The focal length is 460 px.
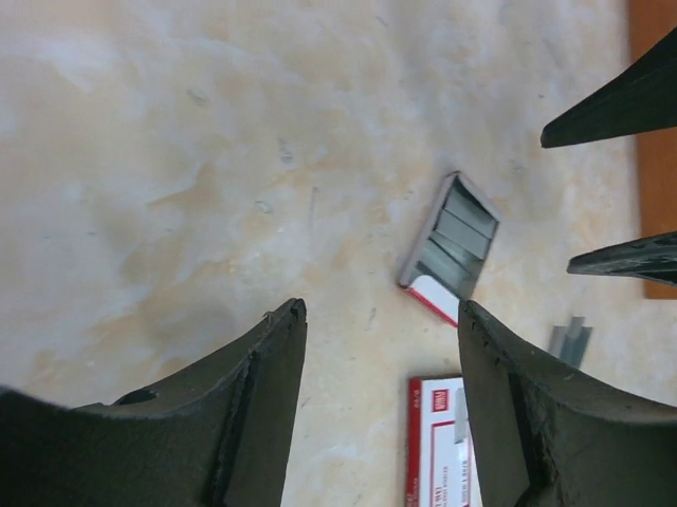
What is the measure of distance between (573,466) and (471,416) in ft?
0.22

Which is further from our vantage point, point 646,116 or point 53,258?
point 646,116

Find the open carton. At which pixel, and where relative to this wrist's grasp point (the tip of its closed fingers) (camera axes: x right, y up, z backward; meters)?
[451,248], offset (0.043, 0.022, -0.077)

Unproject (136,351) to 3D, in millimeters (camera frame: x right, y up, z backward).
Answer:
(-66, -32, -157)

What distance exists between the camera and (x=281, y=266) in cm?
18.6

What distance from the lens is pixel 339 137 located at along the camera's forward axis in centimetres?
20.5

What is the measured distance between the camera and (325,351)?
0.19m

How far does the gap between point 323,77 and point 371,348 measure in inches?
4.83

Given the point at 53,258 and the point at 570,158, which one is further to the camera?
the point at 570,158

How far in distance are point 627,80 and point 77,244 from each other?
21.0 cm

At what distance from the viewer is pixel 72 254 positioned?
0.492 feet

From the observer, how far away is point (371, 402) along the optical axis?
8.03 inches

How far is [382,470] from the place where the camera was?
0.20m

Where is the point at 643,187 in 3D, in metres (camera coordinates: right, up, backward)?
(0.252, 0.055, -0.353)

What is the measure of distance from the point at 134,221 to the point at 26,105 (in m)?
0.04

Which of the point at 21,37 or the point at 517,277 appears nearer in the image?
the point at 21,37

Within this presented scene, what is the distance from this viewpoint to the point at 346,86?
0.686 feet

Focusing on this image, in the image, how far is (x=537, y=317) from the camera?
0.27 m
